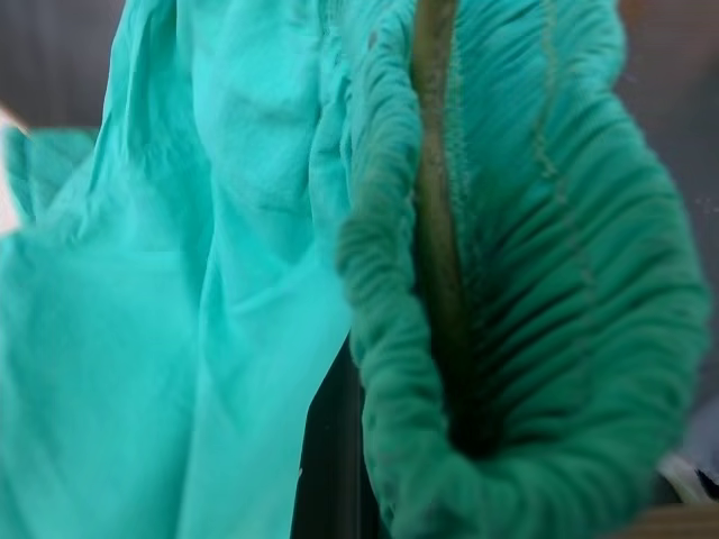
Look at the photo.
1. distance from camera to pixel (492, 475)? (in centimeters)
Around 7 centimeters
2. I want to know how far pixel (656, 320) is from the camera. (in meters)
Around 0.09 meters
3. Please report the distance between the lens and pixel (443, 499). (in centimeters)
Around 6 centimeters
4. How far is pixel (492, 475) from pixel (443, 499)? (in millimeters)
Around 13 millimeters
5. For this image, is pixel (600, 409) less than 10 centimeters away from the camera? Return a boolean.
True
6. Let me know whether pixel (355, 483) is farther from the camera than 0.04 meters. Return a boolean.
True
